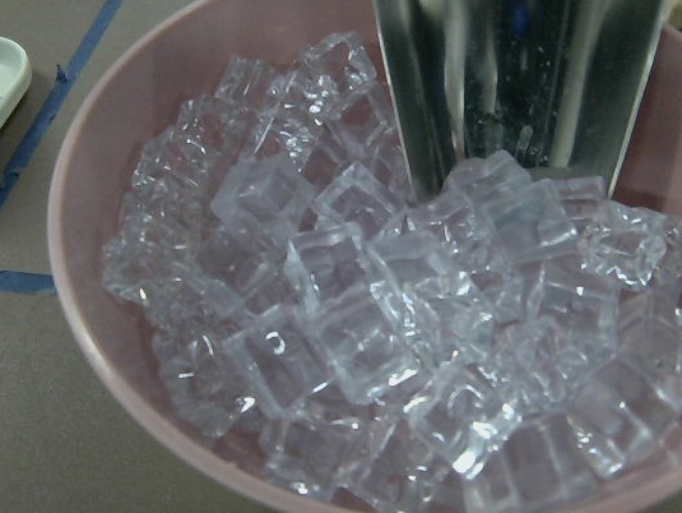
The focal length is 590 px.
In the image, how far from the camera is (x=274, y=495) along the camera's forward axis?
114mm

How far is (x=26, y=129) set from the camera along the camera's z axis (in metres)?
0.310

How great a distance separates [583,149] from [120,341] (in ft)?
0.521

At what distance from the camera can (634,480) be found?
13.0 centimetres

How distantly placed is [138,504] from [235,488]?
0.112 meters

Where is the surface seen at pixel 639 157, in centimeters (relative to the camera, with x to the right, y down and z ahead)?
(10.8, -3.6, 21.0)

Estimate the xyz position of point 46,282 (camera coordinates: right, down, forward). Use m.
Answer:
(-0.126, 0.011, 0.258)

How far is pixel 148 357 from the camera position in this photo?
6.32 inches

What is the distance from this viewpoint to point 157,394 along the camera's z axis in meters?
0.142

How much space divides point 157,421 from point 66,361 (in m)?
0.136

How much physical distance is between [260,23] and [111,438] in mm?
161

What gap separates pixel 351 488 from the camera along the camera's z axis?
149mm

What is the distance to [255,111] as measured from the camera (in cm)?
21.7

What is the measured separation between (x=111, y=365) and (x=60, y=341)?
13.1 centimetres

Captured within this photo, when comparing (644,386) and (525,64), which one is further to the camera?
(525,64)

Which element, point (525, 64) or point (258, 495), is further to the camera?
point (525, 64)

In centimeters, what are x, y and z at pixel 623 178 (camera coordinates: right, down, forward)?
(10.5, -2.9, 21.6)

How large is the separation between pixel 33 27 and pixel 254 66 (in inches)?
8.52

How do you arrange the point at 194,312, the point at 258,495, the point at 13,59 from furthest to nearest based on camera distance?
1. the point at 13,59
2. the point at 194,312
3. the point at 258,495

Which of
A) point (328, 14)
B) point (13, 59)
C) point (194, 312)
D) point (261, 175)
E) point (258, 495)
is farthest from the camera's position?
point (13, 59)

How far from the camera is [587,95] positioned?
0.192 m

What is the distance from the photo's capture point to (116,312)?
0.516ft
